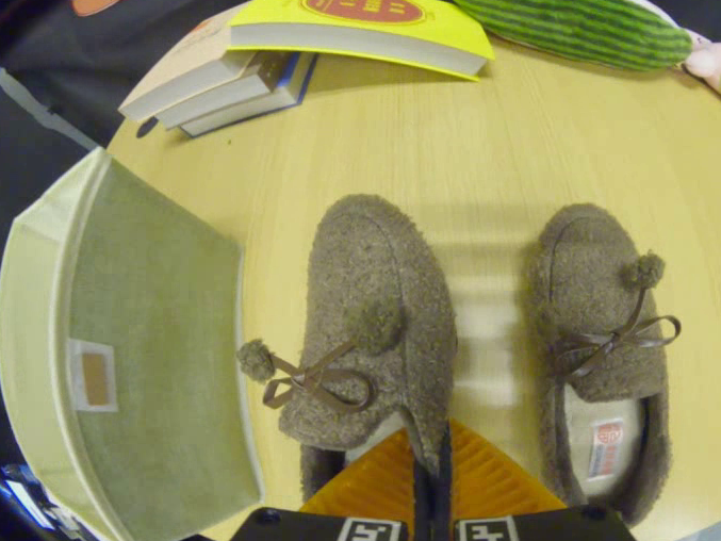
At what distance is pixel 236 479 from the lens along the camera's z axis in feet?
0.700

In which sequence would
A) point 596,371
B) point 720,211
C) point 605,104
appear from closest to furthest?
1. point 596,371
2. point 720,211
3. point 605,104

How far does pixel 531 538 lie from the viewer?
4.7cm

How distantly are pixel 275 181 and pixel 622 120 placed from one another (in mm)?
368

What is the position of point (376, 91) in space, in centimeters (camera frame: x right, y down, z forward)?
(0.7, -23.7, 35.3)

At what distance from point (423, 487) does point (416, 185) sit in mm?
256

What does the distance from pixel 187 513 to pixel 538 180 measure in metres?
0.393

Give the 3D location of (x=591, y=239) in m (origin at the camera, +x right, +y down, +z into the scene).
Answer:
(0.128, -0.023, 0.165)

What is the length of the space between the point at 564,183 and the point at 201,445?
36.5 centimetres

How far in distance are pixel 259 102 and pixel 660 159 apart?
1.441ft

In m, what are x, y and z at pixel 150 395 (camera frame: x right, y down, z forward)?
(-0.132, 0.080, 0.171)

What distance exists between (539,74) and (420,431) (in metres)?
0.428

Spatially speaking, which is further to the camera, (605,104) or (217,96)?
(217,96)

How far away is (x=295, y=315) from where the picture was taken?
0.272 meters

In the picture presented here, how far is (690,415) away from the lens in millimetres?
145

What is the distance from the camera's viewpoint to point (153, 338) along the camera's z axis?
18.7cm

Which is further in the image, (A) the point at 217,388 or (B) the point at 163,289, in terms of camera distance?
(A) the point at 217,388

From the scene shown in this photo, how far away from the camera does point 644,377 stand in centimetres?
11.3

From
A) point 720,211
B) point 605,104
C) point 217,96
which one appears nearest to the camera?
point 720,211

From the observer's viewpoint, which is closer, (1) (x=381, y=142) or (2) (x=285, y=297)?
(2) (x=285, y=297)

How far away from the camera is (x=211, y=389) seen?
22.8 centimetres

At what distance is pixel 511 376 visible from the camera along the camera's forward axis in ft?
0.679

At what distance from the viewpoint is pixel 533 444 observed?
184 millimetres
